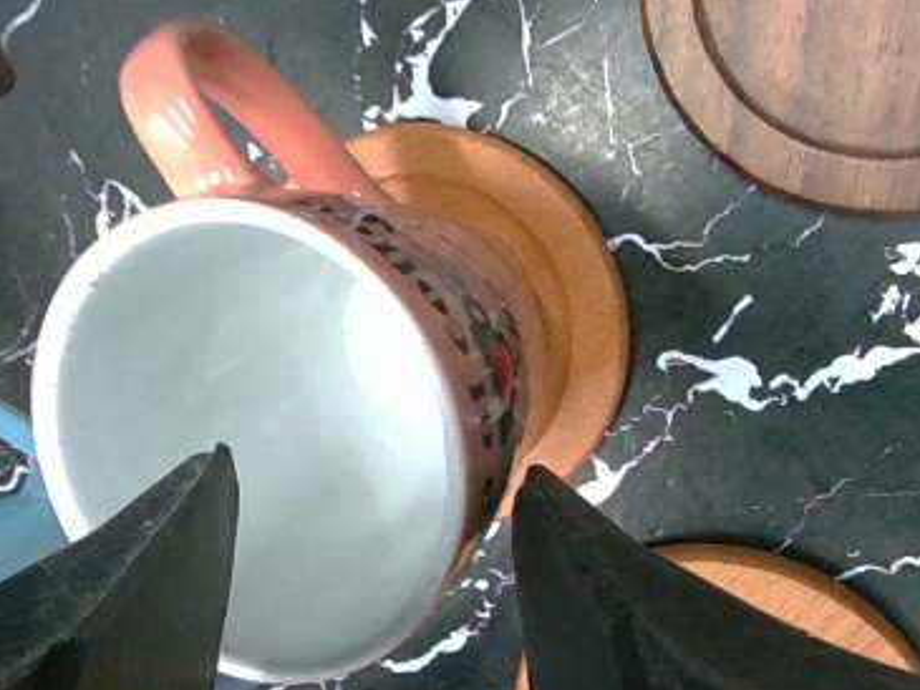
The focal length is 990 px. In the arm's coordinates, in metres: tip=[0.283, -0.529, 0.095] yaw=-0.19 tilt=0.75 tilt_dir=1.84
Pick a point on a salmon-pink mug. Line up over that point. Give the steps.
Salmon-pink mug: at (263, 419)
Where the gripper would land: (508, 379)
Error right in the image ≈ -0.025 m
Error up in the image ≈ 0.004 m
Image right, in the arm's axes = (cos(yaw), sin(yaw)) = (cos(-0.19), sin(-0.19)) = (0.982, -0.189)
Image up, in the arm's axes = (-sin(yaw), cos(yaw)) = (0.189, 0.982)
Move = error right × image right + error up × image up = -0.025 × (0.982, -0.189) + 0.004 × (0.189, 0.982) = (-0.024, 0.009) m
Target = tip + move = (0.283, -0.529) + (-0.024, 0.009) = (0.259, -0.520) m
Length of the move = √((-0.024)² + 0.009²) = 0.026 m
Lined up already (within 0.02 m)? 0.026 ≥ 0.02, so no
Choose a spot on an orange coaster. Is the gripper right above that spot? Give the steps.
Orange coaster: at (565, 293)
Where the gripper would land: (508, 379)
Error right in the image ≈ 0.013 m
Error up in the image ≈ 0.021 m
Image right, in the arm's axes = (cos(yaw), sin(yaw)) = (cos(-0.19), sin(-0.19)) = (0.982, -0.189)
Image up, in the arm's axes = (-sin(yaw), cos(yaw)) = (0.189, 0.982)
Move = error right × image right + error up × image up = 0.013 × (0.982, -0.189) + 0.021 × (0.189, 0.982) = (0.017, 0.018) m
Target = tip + move = (0.283, -0.529) + (0.017, 0.018) = (0.300, -0.511) m
Length of the move = √(0.017² + 0.018²) = 0.025 m
Lined up (within 0.02 m)? 0.025 ≥ 0.02, so no
